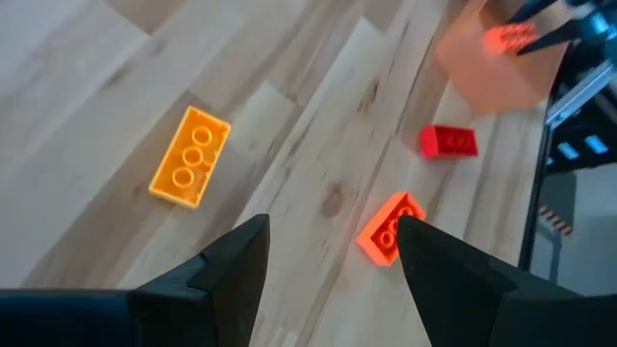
**what's the forward distance to the long orange block at pixel (376, 239) from the fingertips along the gripper's axis
A. 0.8 in
B. 5.5 in
C. 2.9 in
D. 1.5 in**
B. 5.5 in

**what's the forward distance to the yellow-orange block at pixel (185, 170) from the fingertips along the gripper's axis
A. 4.1 in
B. 2.0 in
C. 8.4 in
D. 1.0 in**
A. 4.1 in

**what's the forward distance to the small red block at pixel (448, 141) from the fingertips along the gripper's axis
A. 8.9 in
B. 12.6 in**
A. 8.9 in

**Does aligning the hand with the yellow-orange block at pixel (185, 170) involve moving right?
A. No
B. Yes**
A. No

**gripper has to go left to reach the small red block at pixel (448, 141)?
A. No
B. Yes**
A. No

**does the gripper need to shift left to line up with the long orange block at pixel (376, 239)
A. No
B. Yes**
A. No

**tell me up or down in the wrist image to point at the long orange block at pixel (376, 239)
A. down
B. up**
A. down

